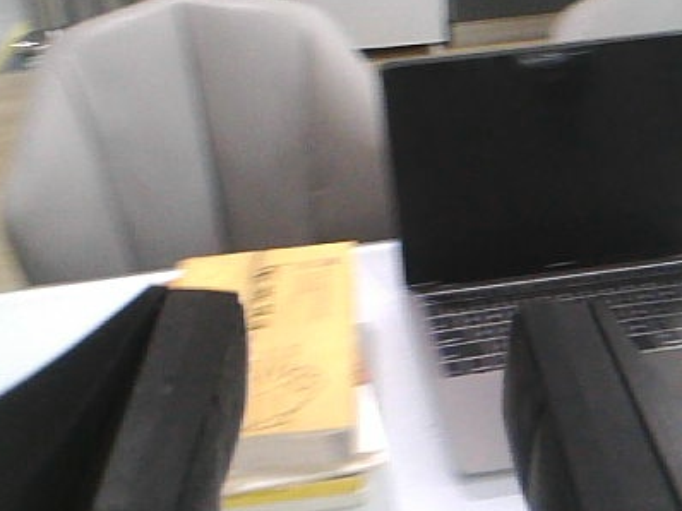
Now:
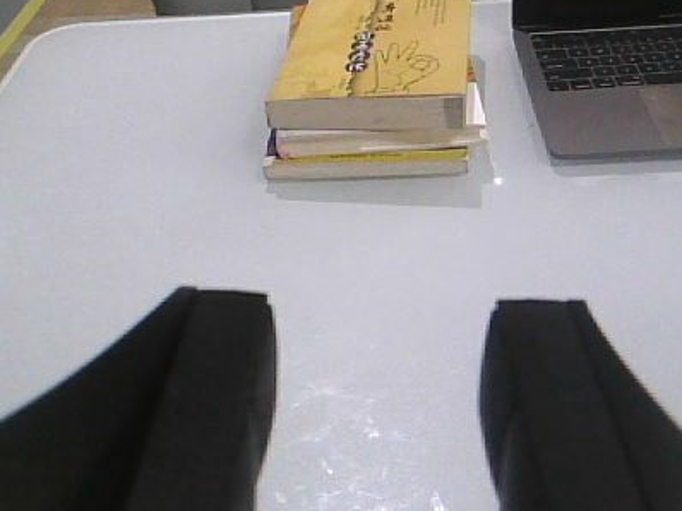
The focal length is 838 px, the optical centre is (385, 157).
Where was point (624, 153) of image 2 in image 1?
hidden
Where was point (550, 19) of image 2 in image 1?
[440, 278]
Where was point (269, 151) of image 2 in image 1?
hidden
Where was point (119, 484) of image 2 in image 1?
on the gripper
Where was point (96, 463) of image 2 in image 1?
on the gripper
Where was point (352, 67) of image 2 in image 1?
hidden
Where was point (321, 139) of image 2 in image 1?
hidden
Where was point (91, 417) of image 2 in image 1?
on the gripper
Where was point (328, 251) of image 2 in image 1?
out of view
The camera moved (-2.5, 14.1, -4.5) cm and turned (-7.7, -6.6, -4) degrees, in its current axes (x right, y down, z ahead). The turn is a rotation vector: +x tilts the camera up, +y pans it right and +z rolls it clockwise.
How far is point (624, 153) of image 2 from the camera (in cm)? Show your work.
Same point in image 1: hidden, so can't triangulate
Depth ≈ 62.3 cm
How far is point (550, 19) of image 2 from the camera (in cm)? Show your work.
Same point in image 1: (440, 278)
Lens distortion: small
Without the rotation = (440, 278) rotated by (7.7, 6.6, 4) degrees = (532, 172)
Shift in y = 172 - 19 = 153 px
Pixels from centre = 172 - 157 = 15 px
Depth = (focal length · move down - pixels from centre · move ahead) / shift = (838 · 14.1 - 15 · (-4.5)) / 153 = (11815.8 - (-67.5)) / 153 = 11883.3 / 153 = 77.7 cm
